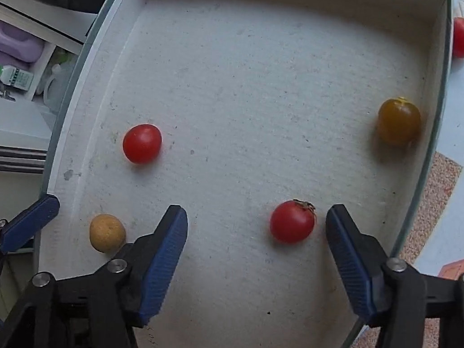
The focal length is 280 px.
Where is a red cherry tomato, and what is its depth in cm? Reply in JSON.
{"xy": [293, 218], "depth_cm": 12.0}
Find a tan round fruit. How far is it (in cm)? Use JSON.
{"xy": [105, 228], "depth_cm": 14.3}
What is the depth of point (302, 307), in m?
0.123
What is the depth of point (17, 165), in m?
0.367
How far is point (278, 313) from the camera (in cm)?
12.6
